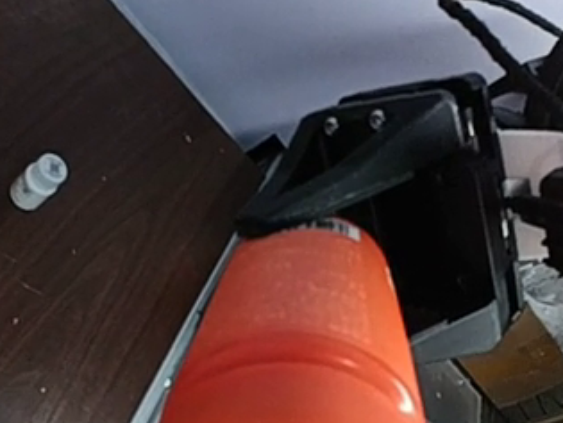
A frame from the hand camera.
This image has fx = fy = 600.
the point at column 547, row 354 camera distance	87 cm.
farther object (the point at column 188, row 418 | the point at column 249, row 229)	The point at column 249, row 229.
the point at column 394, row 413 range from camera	9 cm.
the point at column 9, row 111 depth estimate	49 cm.
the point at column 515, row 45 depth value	64 cm.
